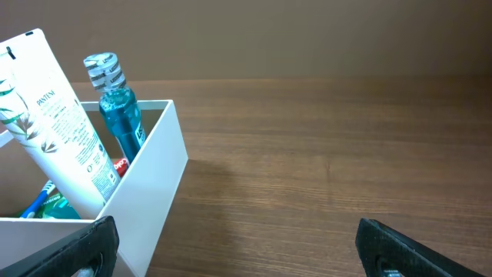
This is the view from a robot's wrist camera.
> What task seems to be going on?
Moving toiletries into or out of a box
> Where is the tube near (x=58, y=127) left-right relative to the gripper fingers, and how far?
14.4 centimetres to the left.
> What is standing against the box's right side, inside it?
A small bottle of blue liquid
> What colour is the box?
The box is white.
